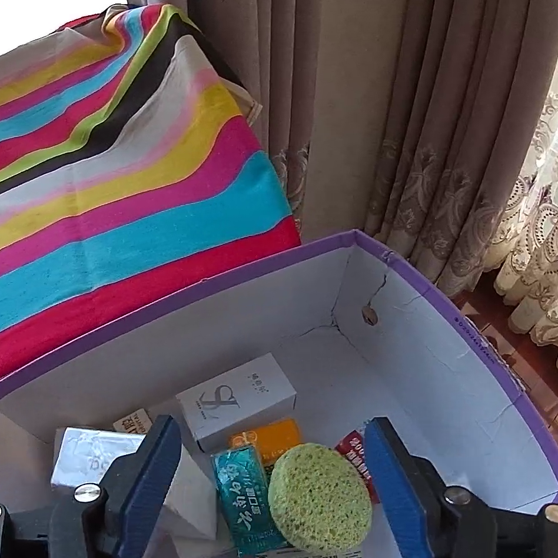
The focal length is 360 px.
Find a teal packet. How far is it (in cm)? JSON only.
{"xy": [239, 468], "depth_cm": 21.5}
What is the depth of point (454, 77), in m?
0.547
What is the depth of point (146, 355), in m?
0.240
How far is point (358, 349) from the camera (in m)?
0.327
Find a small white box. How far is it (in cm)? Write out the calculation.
Pixel: (255, 394)
Opposite edges: (189, 426), (286, 378)
Span in pixels = sqrt((286 - 189)^2 + (426 - 378)^2) = 108 px
True span: about 8.1 cm
Depth = focal length * true span / span in pixels = 360 * 8.1 / 108 = 27.0 cm
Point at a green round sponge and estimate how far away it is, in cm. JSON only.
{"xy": [321, 502], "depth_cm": 20.1}
